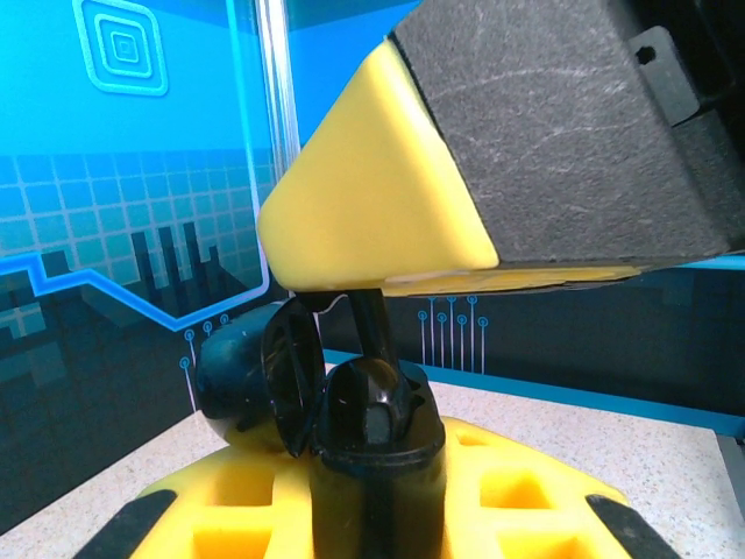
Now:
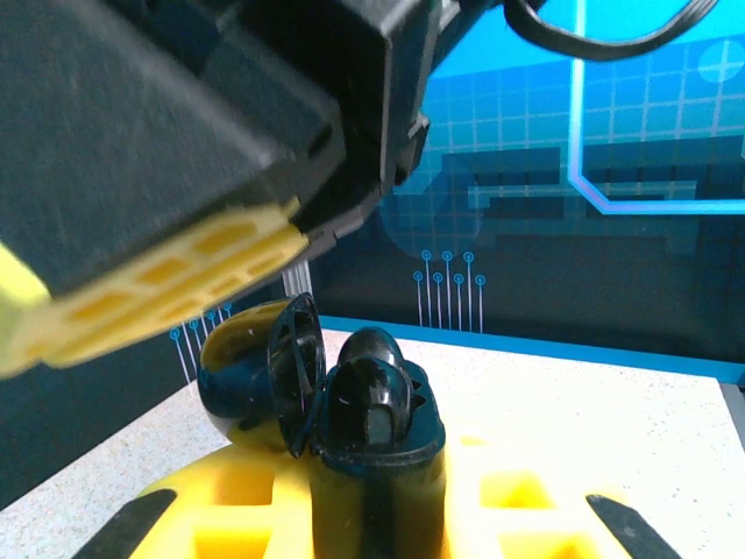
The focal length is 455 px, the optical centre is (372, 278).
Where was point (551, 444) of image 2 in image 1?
hidden
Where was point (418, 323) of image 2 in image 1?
[421, 361]
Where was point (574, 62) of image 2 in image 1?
hidden
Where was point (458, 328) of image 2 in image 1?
[460, 369]
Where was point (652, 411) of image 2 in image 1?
[648, 460]
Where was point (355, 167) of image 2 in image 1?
moved
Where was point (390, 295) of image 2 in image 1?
[395, 333]
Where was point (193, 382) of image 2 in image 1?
[199, 410]
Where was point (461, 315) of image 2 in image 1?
[463, 355]
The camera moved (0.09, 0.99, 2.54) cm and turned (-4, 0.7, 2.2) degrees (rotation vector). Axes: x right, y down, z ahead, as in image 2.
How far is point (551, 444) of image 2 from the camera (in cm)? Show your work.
Same point in image 1: hidden, so can't triangulate
Depth ≈ 49.2 cm
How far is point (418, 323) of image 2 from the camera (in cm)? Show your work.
Same point in image 1: (421, 361)
Lens distortion: small
Without the rotation = (421, 361) rotated by (4, -0.7, -2.2) degrees = (417, 327)
Disparity in y = 327 - 323 = 4 px, too small to triangulate
Depth ≈ 82.4 cm
